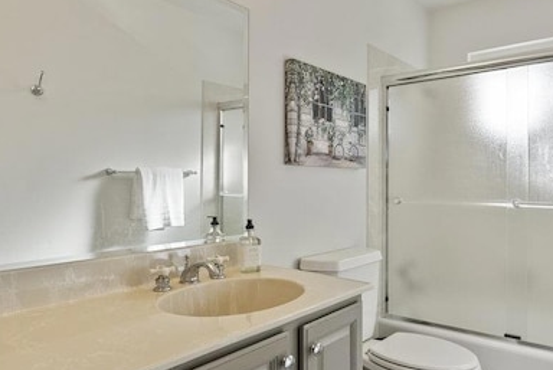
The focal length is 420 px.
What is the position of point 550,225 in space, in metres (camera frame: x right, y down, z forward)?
(1.51, 0.22, 2.15)

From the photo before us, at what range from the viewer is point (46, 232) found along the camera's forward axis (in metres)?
1.25

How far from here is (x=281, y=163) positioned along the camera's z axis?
1.88 metres

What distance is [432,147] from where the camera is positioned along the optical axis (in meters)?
2.56

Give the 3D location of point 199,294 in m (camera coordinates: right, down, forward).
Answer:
(-0.24, 0.35, 1.42)

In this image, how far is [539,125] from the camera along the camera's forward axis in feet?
7.02

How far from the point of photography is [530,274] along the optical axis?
7.28ft

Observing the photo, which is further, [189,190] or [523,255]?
[523,255]

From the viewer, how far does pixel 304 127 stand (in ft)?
6.43

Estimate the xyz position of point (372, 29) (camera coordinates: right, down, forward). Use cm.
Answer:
(57, -92, 245)

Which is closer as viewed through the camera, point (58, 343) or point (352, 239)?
point (58, 343)

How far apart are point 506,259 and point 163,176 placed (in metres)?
1.93

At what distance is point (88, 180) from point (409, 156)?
74.6 inches

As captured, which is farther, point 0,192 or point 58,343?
point 0,192

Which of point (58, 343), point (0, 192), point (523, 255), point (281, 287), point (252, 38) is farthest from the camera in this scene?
point (523, 255)

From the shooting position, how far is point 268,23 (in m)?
1.84

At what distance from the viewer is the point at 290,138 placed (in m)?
1.89

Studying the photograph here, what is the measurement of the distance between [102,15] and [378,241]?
6.01 feet

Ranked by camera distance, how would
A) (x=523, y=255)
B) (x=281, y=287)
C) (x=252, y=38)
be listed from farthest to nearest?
(x=523, y=255)
(x=252, y=38)
(x=281, y=287)

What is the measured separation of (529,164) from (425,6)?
146 cm

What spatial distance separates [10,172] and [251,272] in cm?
79

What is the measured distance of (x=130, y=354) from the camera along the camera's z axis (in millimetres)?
872

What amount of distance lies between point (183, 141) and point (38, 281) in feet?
2.06
